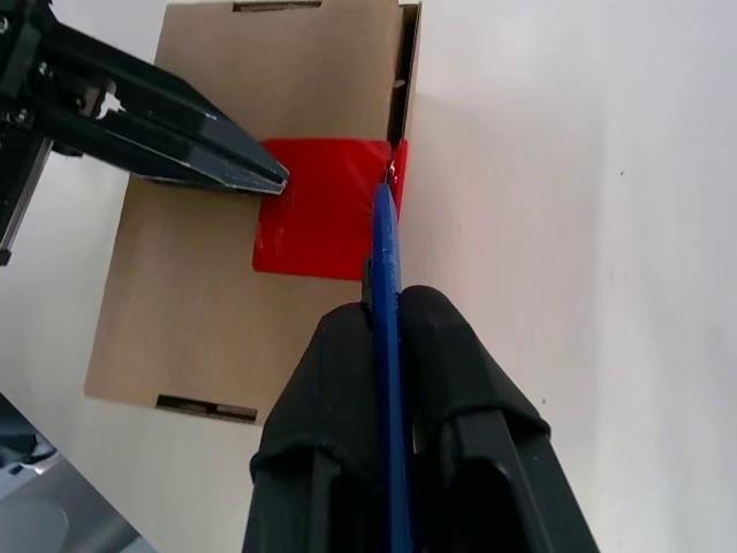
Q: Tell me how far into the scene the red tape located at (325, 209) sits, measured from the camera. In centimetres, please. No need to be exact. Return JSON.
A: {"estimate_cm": 13}
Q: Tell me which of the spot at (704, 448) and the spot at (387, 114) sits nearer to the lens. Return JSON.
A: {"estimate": "spot at (387, 114)"}
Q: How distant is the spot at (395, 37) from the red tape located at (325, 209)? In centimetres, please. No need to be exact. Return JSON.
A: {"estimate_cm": 6}
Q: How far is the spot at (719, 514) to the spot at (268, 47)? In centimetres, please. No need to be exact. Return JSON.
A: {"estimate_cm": 22}
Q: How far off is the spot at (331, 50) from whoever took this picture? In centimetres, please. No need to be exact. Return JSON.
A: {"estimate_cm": 14}
